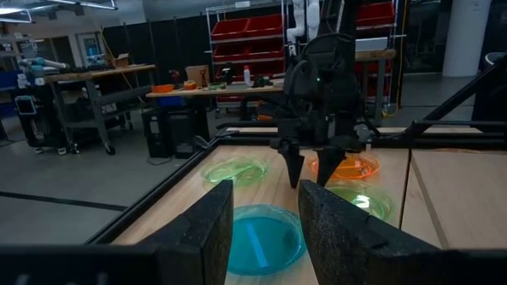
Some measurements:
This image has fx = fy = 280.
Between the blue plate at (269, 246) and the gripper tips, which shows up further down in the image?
The blue plate at (269, 246)

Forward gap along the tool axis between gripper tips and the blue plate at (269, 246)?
0.227 m

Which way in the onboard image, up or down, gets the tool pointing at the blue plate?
Down

